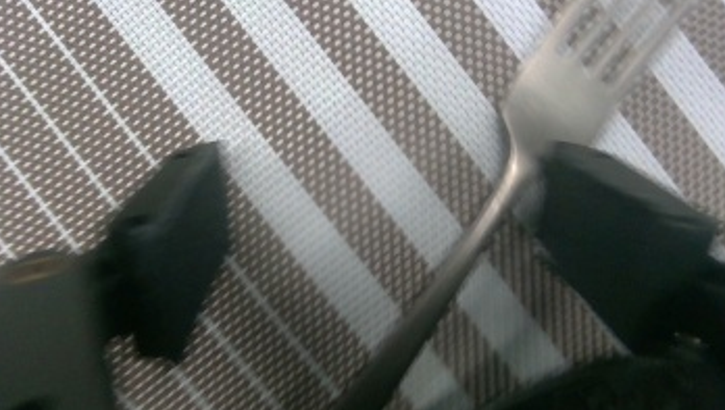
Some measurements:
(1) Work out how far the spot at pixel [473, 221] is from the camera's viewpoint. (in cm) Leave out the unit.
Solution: 10.2
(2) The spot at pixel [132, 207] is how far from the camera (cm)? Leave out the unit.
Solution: 7.0
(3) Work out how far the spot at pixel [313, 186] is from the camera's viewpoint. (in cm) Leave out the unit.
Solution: 10.2
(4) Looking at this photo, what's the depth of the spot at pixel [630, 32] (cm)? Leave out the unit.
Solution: 10.4
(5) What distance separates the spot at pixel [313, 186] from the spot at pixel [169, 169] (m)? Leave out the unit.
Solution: 0.031
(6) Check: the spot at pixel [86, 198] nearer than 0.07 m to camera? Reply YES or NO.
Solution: NO
